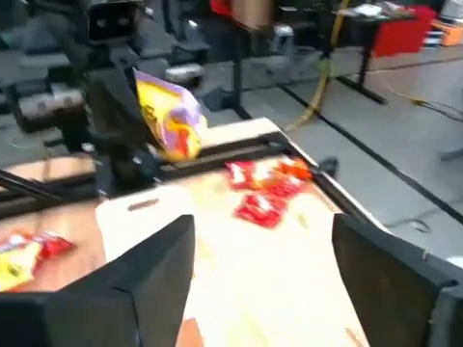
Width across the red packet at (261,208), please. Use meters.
0.056 metres

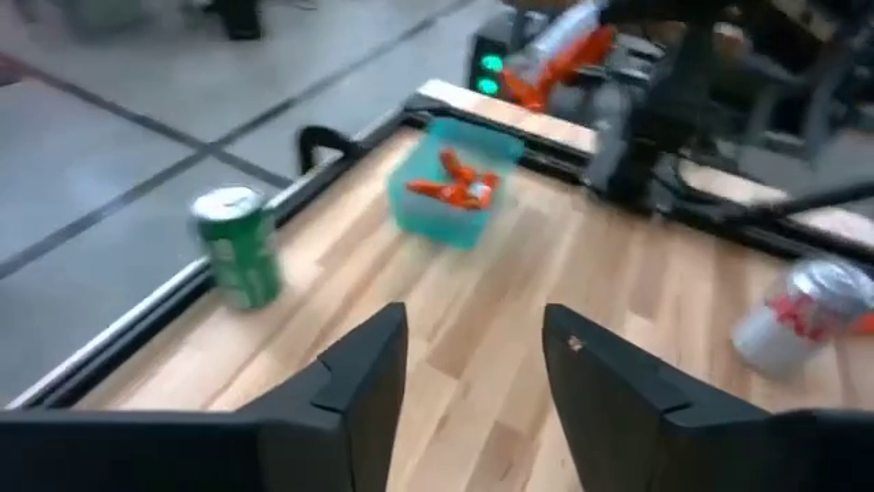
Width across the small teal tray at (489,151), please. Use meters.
0.144 metres

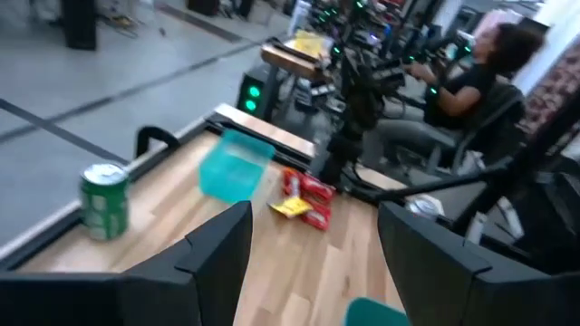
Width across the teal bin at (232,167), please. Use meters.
0.140 metres

